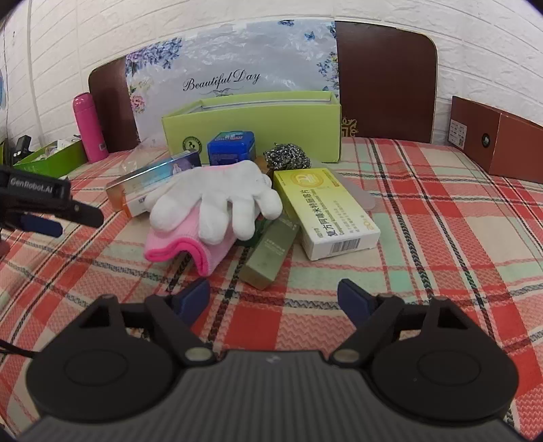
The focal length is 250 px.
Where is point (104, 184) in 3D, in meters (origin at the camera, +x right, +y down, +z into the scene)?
(-0.307, -0.065, 0.385)

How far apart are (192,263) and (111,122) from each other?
1.905 ft

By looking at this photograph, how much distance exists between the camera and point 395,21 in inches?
13.48

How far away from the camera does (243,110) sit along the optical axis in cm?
33.1

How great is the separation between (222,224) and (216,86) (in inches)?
16.37

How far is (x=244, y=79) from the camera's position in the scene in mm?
451

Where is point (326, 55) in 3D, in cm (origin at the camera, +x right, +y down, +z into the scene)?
(10.3, -31.2, 40.0)

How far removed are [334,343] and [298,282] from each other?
58 mm

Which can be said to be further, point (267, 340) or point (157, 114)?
point (157, 114)

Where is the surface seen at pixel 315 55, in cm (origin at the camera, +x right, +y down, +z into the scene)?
(8.4, -31.4, 40.3)

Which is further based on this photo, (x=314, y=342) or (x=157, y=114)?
(x=157, y=114)

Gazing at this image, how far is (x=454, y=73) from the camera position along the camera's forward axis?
368 mm

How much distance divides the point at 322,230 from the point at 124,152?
1.861ft

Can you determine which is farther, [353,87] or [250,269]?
[353,87]

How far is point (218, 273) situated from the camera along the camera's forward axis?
200mm

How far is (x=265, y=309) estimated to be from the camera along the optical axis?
169mm

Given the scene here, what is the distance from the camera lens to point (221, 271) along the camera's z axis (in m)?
0.201

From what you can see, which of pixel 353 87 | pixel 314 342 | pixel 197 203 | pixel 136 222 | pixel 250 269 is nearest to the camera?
pixel 314 342

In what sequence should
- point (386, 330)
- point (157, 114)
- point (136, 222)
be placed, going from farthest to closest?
1. point (157, 114)
2. point (136, 222)
3. point (386, 330)

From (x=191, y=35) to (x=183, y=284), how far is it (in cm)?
50.1

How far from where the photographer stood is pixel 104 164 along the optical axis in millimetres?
485

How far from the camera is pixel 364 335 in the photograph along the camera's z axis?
0.065 metres

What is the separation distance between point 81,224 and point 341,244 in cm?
22.1
